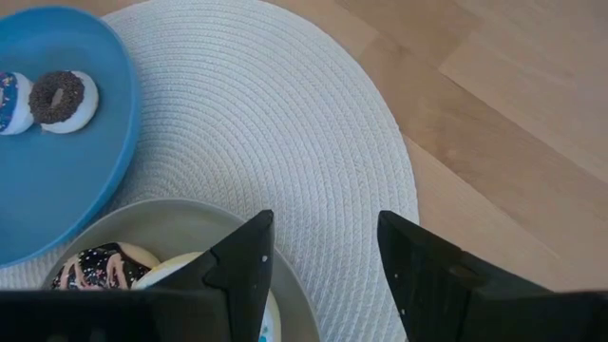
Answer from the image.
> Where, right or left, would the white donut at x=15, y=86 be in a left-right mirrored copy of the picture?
right
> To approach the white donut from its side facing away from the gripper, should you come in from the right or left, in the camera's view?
left
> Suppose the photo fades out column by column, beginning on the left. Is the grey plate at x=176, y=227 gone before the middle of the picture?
yes
